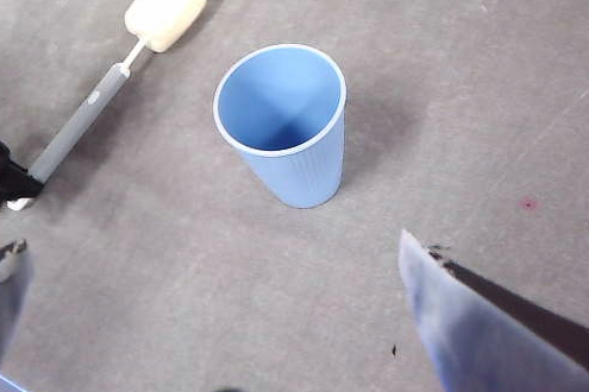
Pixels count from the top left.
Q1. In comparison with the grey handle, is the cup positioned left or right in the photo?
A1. right

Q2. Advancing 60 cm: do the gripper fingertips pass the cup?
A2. yes

